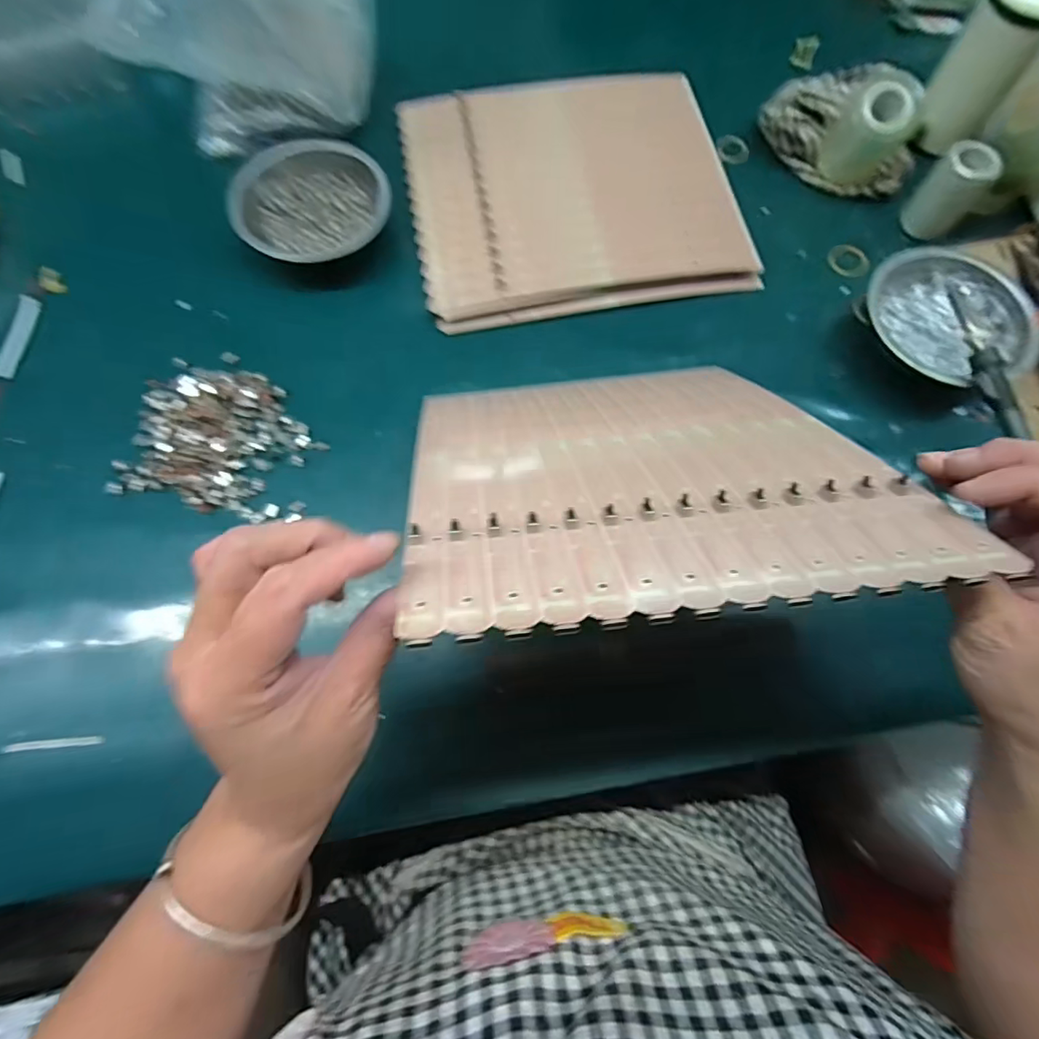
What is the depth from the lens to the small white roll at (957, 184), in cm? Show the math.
Opposite edges: (988, 145), (910, 238)
Actual size across the line of sight: about 10.4 cm
Apparent size = sqrt((988 - 910)^2 + (238 - 145)^2) = 121 px
Focal length: about 540 px
Depth = focal length * actual size / apparent size = 540 * 10.4 / 121 = 46.4 cm
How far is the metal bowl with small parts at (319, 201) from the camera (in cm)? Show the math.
Opposite edges: (225, 201), (392, 201)
Actual size across the line of sight: about 14.3 cm
Apparent size = 392 - 225 = 167 px
Depth = focal length * actual size / apparent size = 540 * 14.3 / 167 = 46.2 cm
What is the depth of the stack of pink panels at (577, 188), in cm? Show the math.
Opposite edges: (412, 217), (726, 172)
Actual size across the line of sight: about 28.7 cm
Apparent size = sqrt((726 - 412)^2 + (217 - 172)^2) = 317 px
Depth = focal length * actual size / apparent size = 540 * 28.7 / 317 = 48.9 cm
